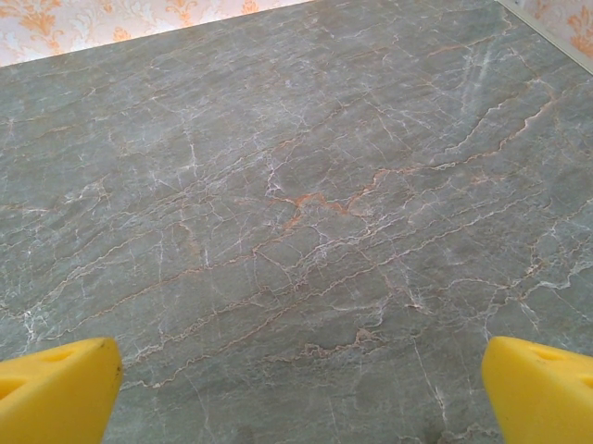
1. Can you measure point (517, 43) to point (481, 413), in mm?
Approximately 270mm.
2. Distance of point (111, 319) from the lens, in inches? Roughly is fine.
Its depth is about 7in.
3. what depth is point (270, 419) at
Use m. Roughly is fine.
Close to 0.14m.
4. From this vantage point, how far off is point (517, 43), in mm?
The camera is 275mm from point (517, 43).
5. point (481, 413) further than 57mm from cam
yes
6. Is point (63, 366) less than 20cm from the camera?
yes
